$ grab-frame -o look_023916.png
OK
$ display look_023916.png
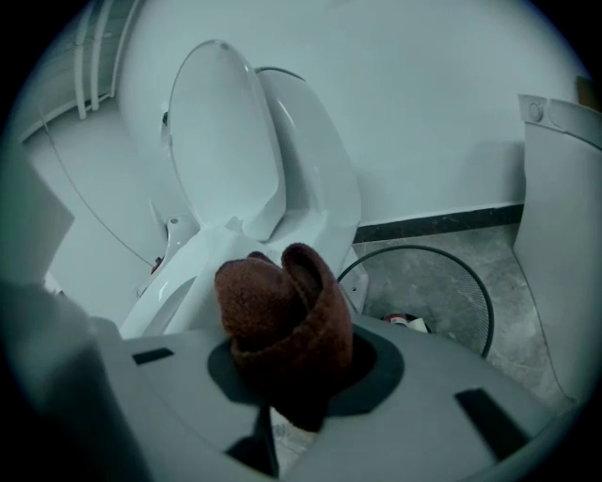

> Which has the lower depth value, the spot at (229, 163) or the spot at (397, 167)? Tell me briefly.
The spot at (229, 163) is closest.
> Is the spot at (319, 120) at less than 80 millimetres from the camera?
No.
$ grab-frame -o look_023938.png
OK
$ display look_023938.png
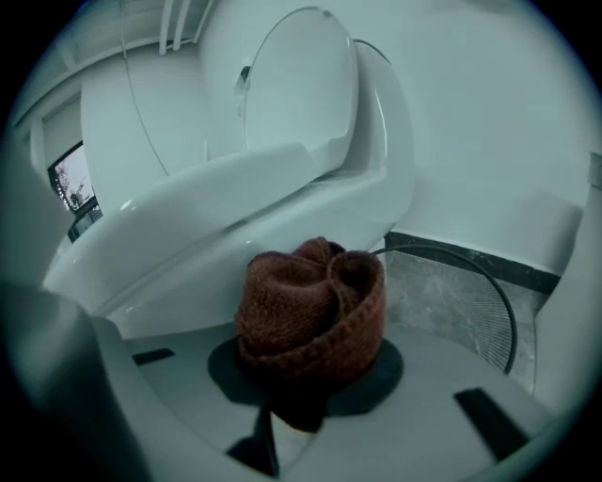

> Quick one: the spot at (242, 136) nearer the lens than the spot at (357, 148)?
No.
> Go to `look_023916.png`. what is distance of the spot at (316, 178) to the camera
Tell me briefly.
176 millimetres or so.
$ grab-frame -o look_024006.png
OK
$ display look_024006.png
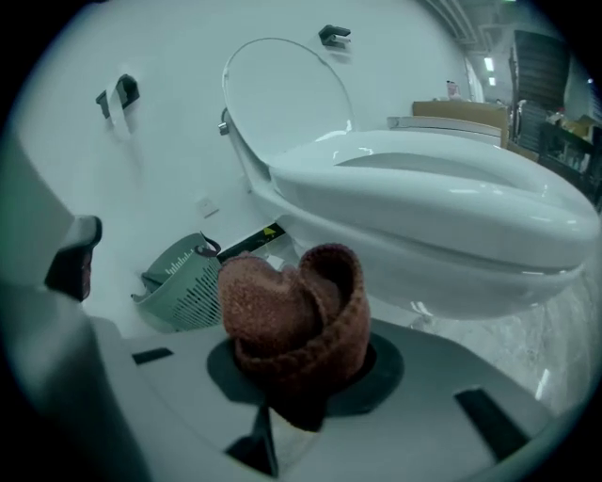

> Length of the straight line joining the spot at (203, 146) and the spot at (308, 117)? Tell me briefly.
It comes to 506 millimetres.
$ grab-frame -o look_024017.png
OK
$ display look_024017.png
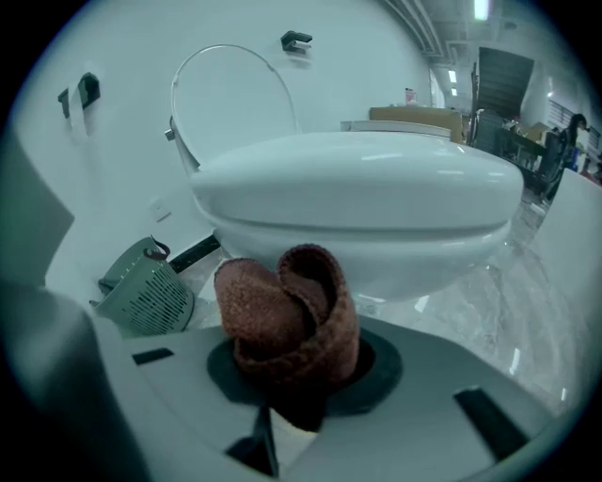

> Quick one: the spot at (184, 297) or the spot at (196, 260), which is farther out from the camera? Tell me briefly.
I think the spot at (196, 260).
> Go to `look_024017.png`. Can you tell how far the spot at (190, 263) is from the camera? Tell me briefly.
I'd estimate 683 millimetres.
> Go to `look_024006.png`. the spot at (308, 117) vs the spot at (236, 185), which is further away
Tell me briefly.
It would be the spot at (236, 185).
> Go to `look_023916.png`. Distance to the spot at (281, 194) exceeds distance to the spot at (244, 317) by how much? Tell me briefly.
It's 112 millimetres farther away.
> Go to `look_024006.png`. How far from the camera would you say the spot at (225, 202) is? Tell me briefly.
It's roughly 646 millimetres from the lens.
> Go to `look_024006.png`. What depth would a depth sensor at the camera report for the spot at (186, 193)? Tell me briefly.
About 537 millimetres.
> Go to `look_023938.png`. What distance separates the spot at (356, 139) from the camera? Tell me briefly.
Approximately 153 millimetres.
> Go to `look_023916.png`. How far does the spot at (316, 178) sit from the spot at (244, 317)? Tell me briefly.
I get 170 millimetres.
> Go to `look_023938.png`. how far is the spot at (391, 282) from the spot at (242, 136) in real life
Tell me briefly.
~699 millimetres
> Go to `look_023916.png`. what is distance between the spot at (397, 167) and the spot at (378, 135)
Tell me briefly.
About 128 millimetres apart.
